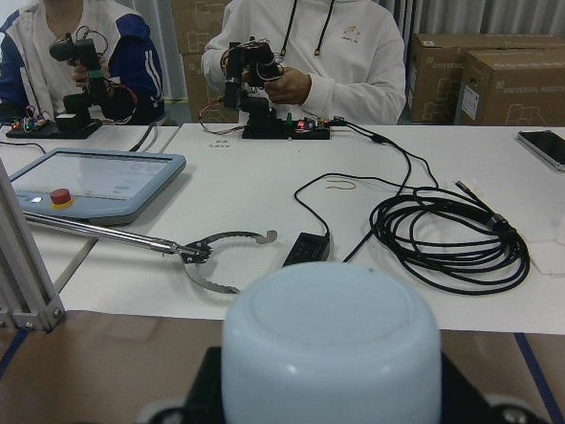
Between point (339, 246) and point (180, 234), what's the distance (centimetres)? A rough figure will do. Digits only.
25
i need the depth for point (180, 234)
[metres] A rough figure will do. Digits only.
0.70
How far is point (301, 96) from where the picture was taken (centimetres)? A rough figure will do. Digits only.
118
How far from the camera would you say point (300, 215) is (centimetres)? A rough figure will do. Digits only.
73
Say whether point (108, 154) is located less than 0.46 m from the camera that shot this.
No.
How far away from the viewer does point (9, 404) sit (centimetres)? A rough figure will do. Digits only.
38
